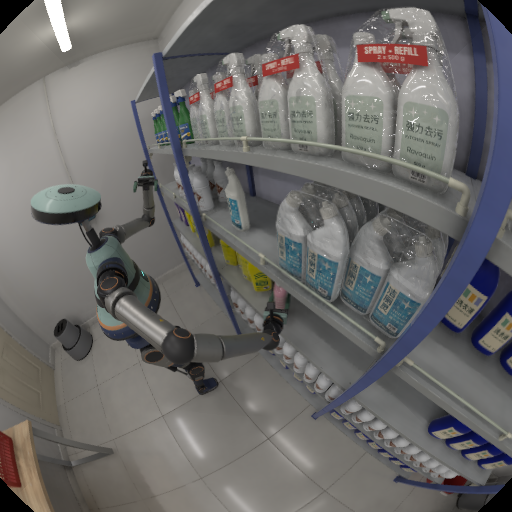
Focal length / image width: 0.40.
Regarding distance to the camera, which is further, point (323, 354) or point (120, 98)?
point (120, 98)

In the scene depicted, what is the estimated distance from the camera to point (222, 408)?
1.23 meters

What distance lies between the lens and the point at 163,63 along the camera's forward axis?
50.0cm

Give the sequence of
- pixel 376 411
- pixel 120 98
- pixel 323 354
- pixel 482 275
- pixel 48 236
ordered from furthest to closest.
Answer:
pixel 48 236, pixel 120 98, pixel 323 354, pixel 376 411, pixel 482 275

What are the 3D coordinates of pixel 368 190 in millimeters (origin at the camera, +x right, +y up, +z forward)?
(153, 89, 239)

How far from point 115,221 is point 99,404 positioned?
1851 mm

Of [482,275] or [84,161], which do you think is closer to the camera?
[482,275]

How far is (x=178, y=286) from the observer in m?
2.30

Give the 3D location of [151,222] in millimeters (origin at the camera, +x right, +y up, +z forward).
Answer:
(-602, 193, 1059)

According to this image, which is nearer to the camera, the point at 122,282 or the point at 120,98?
the point at 122,282

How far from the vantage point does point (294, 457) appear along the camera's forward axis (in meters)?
0.88

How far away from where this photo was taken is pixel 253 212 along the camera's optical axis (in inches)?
35.82

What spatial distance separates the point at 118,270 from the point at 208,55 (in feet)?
3.06

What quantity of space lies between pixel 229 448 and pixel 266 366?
739 mm

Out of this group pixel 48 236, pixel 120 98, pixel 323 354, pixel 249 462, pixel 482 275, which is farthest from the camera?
pixel 48 236

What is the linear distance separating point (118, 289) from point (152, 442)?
1.52 m

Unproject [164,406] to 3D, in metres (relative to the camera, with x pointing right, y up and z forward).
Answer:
(-0.750, -1.233, 1.235)

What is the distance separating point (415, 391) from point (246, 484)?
1.25m

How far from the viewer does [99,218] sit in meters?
1.58

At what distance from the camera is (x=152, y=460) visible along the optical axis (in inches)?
33.24

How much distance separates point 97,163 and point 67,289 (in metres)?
1.40

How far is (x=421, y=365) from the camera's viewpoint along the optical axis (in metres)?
0.31

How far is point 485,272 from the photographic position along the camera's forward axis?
0.752 feet
